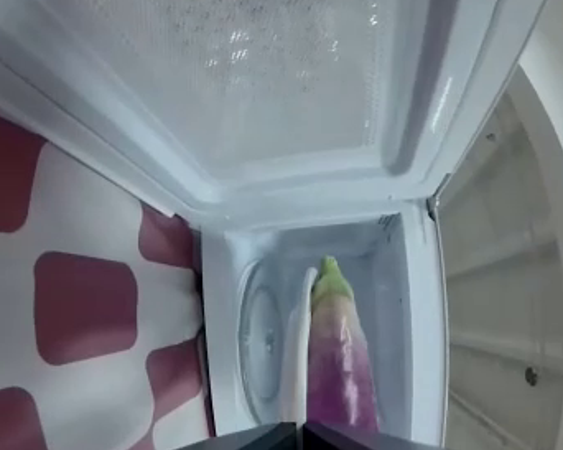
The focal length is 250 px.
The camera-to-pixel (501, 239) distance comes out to 257.8 centimetres.
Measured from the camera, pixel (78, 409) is 9.7 centimetres away.
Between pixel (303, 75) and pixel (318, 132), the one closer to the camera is pixel (303, 75).
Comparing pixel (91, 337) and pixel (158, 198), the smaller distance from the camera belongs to pixel (91, 337).
